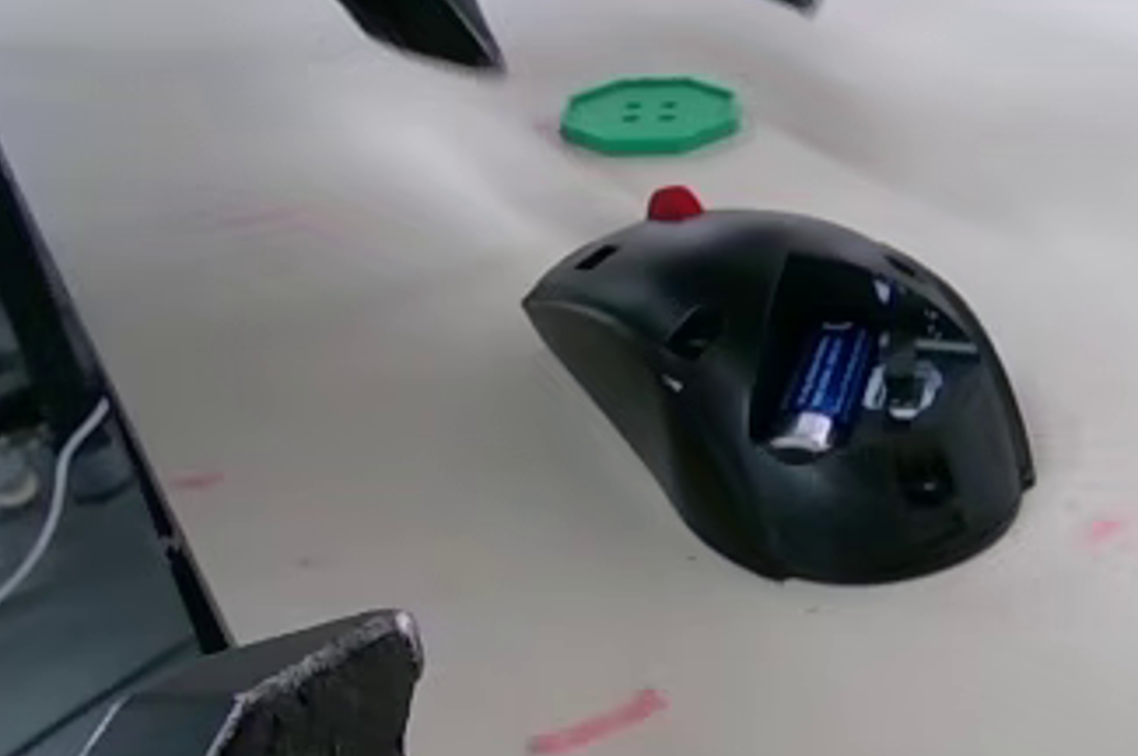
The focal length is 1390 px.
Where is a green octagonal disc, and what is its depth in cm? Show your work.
Position in the image: (646, 113)
Edges: (561, 115), (740, 115)
Size in the image = 740 - 561 = 179 px
True size ≈ 5.0 cm
Depth = focal length × true size / size in the image = 1390 × 5.0 / 179 = 38.8 cm
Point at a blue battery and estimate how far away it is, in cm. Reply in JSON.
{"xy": [828, 379], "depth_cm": 22.6}
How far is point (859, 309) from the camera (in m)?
0.234
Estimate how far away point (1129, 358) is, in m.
0.283
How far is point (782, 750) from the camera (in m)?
0.200
